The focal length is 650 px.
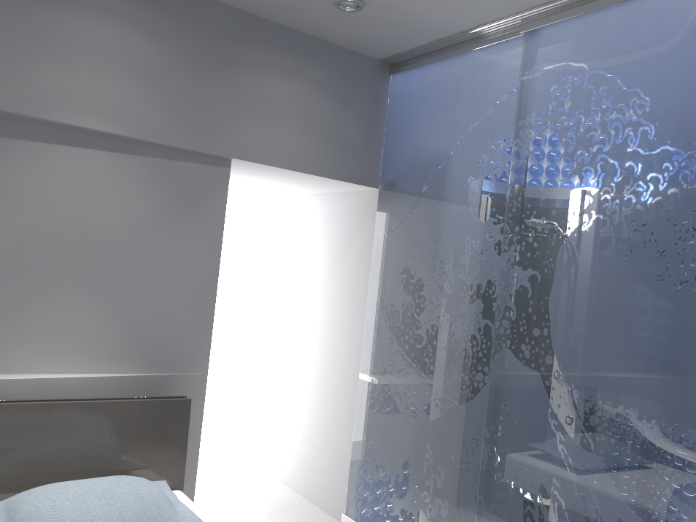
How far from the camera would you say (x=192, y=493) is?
10.8 ft

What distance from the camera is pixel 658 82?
7.94 feet

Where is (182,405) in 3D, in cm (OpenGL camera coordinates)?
(-77, -67, -300)

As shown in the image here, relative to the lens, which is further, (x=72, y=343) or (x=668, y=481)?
(x=72, y=343)

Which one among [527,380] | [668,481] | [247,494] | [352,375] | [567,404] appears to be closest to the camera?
[668,481]

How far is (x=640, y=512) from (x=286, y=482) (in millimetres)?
2623

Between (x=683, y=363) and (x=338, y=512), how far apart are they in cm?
236

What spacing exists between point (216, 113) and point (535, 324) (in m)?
1.83

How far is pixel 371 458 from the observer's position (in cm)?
364

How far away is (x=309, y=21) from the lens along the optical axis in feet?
10.9

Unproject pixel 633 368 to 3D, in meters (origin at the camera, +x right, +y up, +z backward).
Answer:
(1.06, -0.40, -2.39)

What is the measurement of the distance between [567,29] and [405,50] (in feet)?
3.45

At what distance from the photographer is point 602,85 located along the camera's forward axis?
8.59ft

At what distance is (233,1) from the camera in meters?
3.19

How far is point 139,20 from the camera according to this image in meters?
2.98

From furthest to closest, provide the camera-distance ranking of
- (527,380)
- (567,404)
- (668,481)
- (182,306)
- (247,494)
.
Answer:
(247,494)
(182,306)
(527,380)
(567,404)
(668,481)

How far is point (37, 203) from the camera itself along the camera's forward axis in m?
2.81

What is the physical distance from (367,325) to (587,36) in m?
1.93

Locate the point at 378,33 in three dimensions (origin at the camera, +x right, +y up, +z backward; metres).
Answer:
(0.16, 1.19, -3.40)

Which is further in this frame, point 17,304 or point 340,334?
point 340,334

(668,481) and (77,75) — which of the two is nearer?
(668,481)

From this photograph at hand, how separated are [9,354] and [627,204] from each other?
261 cm

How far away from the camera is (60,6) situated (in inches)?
109
